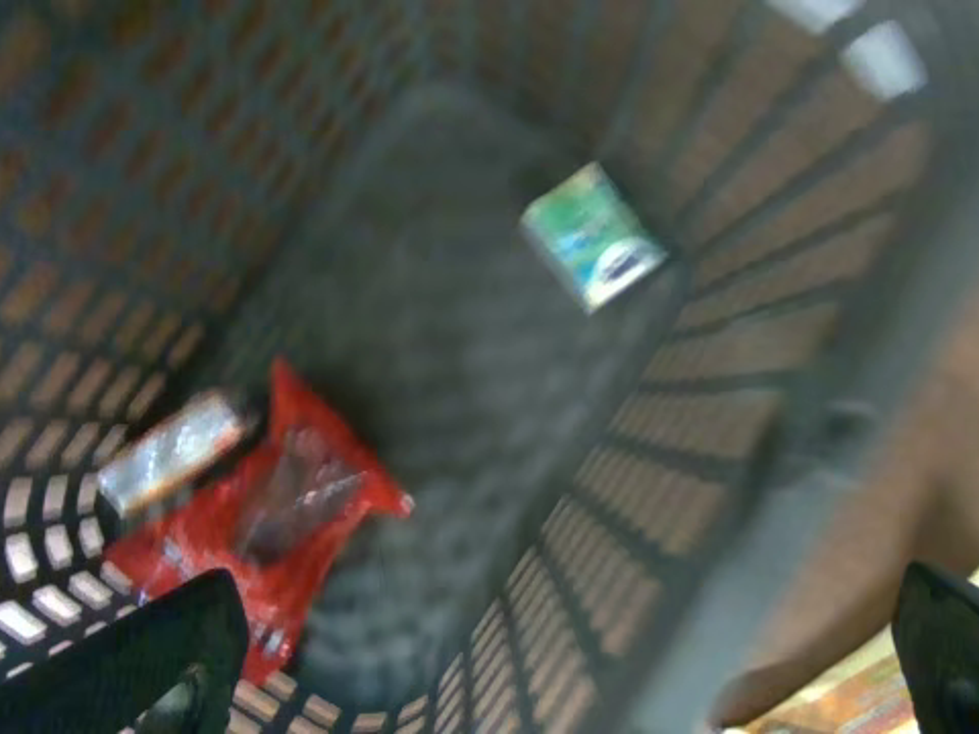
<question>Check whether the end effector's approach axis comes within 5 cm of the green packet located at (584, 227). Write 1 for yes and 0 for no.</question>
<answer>1</answer>
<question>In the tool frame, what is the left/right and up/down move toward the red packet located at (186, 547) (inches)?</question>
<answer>left by 8.3 and down by 6.8</answer>
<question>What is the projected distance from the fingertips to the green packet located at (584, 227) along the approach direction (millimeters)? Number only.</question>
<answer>329</answer>
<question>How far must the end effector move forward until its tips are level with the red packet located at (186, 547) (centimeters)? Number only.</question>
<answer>20.6</answer>
